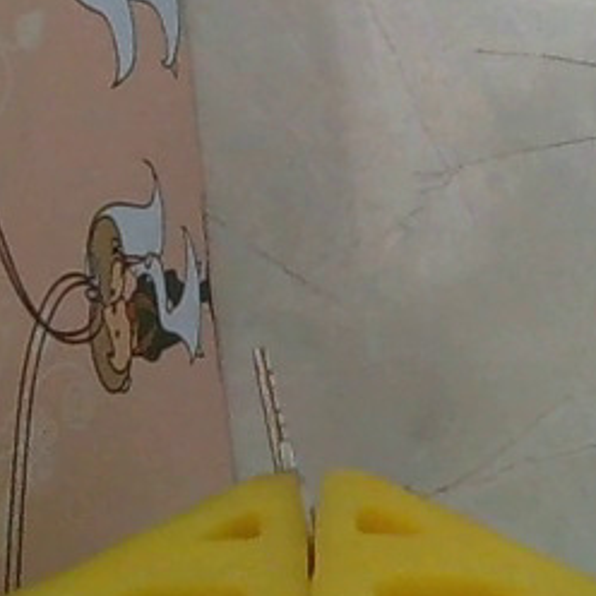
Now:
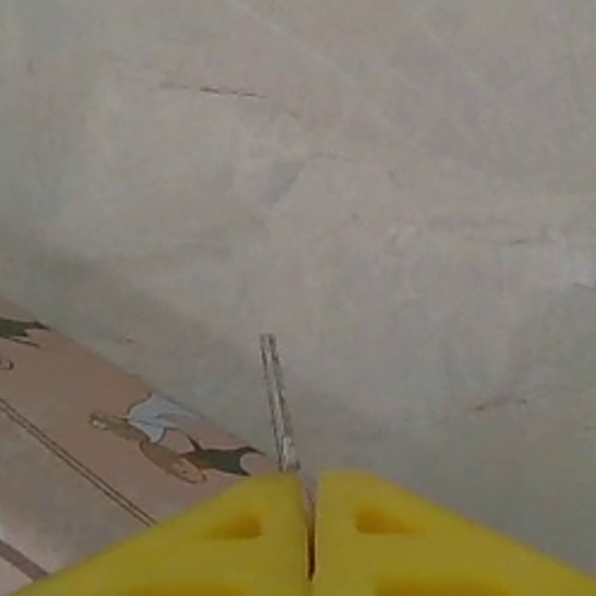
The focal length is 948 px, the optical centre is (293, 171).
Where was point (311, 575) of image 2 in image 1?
on the gripper
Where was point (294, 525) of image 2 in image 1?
on the gripper
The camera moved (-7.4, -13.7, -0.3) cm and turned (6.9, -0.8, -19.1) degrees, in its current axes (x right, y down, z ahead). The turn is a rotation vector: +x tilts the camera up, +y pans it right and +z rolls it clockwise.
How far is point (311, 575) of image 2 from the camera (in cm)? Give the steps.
Match in image 1: it moves with the camera, so can't triangulate
Depth by eye ≈ 7.1 cm
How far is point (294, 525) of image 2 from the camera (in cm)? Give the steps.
Match in image 1: it moves with the camera, so can't triangulate
Depth by eye ≈ 7.9 cm
